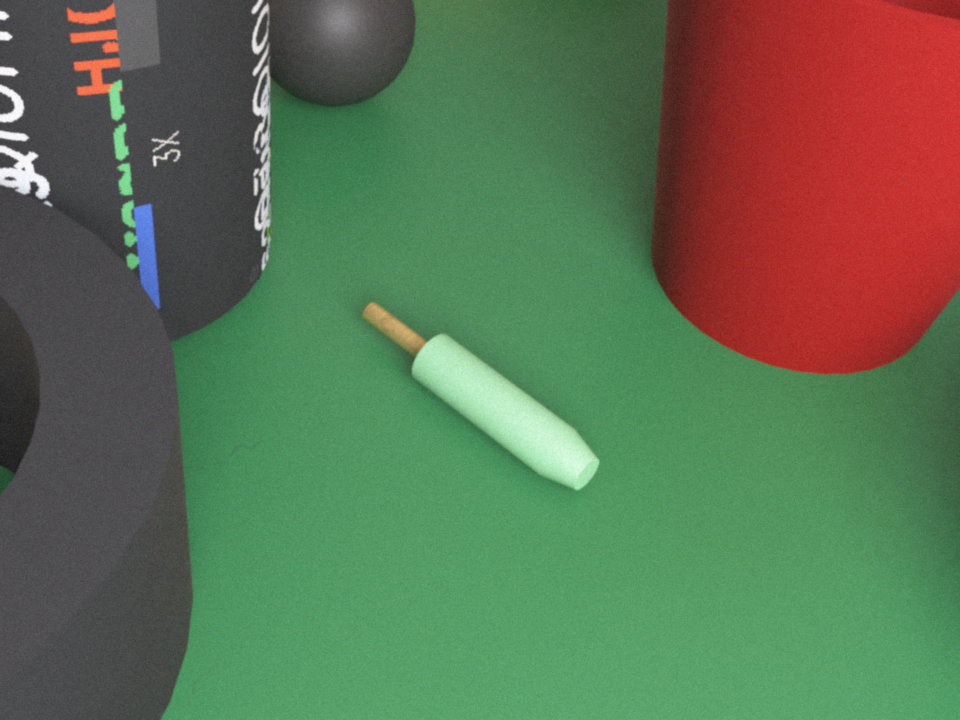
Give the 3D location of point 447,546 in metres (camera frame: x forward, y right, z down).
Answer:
(0.229, -0.006, 0.033)

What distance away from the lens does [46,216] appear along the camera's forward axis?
20.6 cm

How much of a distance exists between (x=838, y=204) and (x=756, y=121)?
2.1 cm

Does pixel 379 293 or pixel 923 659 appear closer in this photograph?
pixel 923 659

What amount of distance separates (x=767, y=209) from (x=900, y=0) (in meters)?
0.075

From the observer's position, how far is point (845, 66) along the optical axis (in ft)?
0.690

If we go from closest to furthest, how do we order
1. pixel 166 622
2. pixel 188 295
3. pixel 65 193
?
pixel 166 622, pixel 65 193, pixel 188 295

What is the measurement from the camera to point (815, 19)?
0.207 metres

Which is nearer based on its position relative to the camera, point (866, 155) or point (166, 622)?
point (166, 622)

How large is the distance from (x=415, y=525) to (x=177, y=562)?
5.2cm

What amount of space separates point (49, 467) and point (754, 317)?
14.7cm

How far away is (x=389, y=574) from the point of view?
224mm

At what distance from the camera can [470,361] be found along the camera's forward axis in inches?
9.73

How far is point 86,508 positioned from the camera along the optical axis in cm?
16.7

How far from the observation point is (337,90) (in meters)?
0.301

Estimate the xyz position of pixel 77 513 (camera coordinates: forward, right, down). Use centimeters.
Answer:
(16.7, -5.2, 2.0)

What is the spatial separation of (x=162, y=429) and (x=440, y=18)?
8.15 inches

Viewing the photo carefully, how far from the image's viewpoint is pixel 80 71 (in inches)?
7.91

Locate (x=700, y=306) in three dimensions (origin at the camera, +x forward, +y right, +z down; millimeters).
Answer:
(272, 46, -11)

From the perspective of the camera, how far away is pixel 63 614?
0.512 ft

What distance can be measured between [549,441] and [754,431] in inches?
1.85

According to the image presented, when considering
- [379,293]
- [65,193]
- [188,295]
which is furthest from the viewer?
[379,293]

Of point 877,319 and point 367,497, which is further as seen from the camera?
point 877,319
